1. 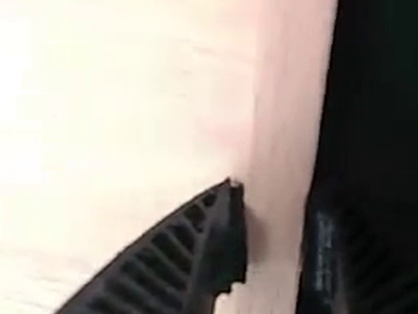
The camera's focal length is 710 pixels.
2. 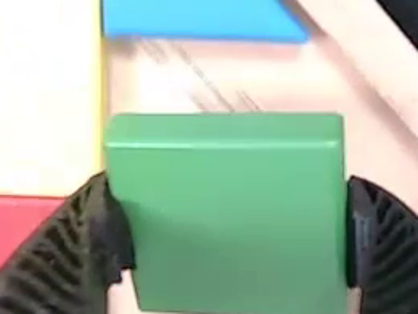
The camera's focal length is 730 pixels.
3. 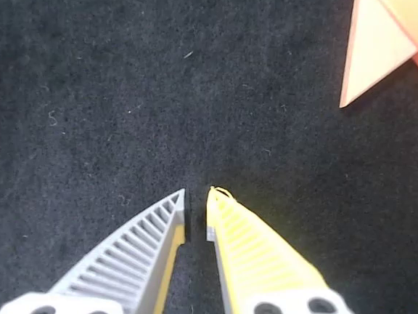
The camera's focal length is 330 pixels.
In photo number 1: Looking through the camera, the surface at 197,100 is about 13.3 cm away.
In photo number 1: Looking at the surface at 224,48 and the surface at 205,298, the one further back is the surface at 224,48.
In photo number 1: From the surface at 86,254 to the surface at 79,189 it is 1.4 cm.
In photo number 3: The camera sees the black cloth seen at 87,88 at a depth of 13.8 cm.
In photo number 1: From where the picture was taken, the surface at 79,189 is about 14.5 cm away.
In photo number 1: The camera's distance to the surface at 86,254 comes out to 15.0 cm.
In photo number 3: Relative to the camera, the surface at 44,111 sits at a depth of 13.8 cm.
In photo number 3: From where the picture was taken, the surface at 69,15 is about 13.8 cm away.
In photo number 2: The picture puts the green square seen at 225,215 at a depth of 11.9 cm.
